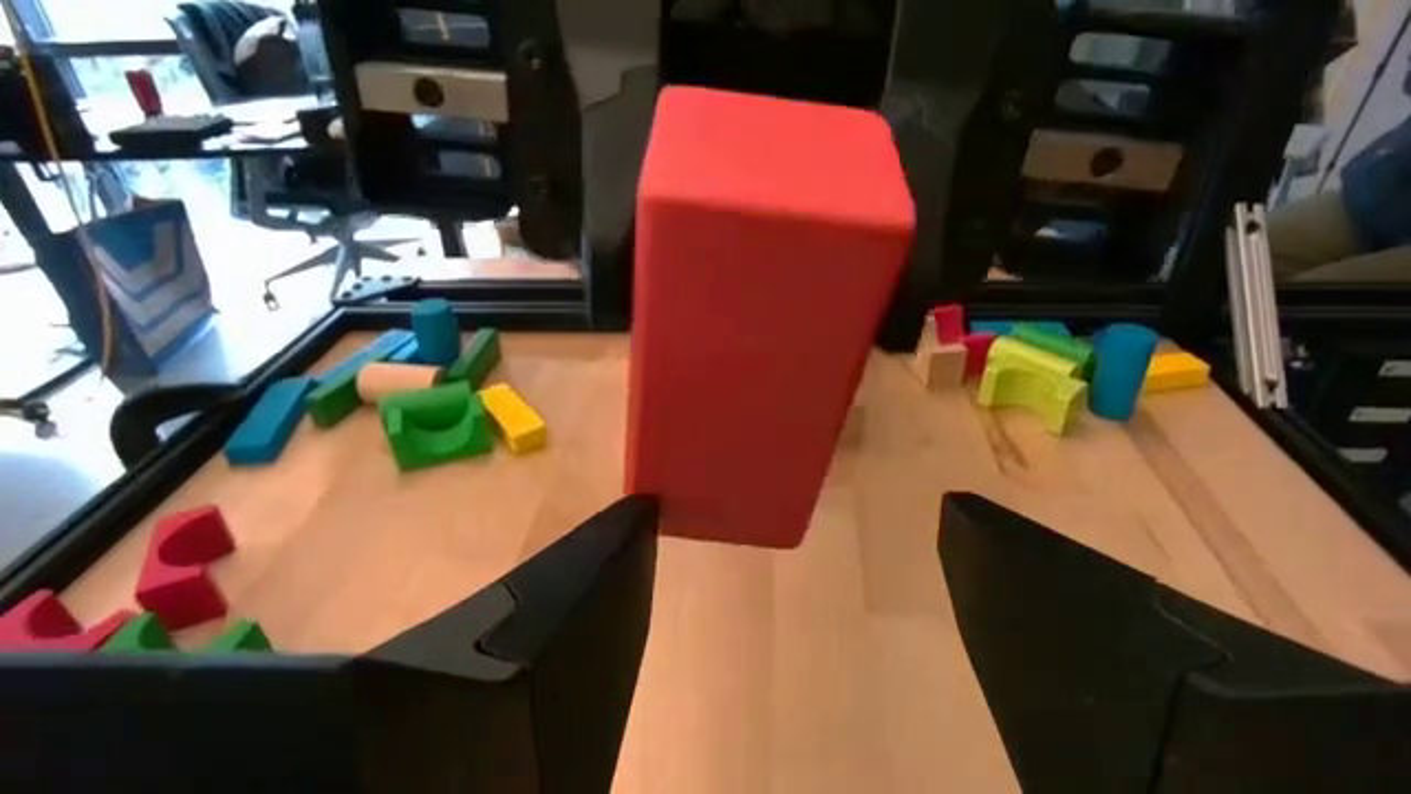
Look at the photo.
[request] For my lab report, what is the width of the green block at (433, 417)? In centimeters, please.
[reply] 6.2
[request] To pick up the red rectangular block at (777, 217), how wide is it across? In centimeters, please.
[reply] 2.7
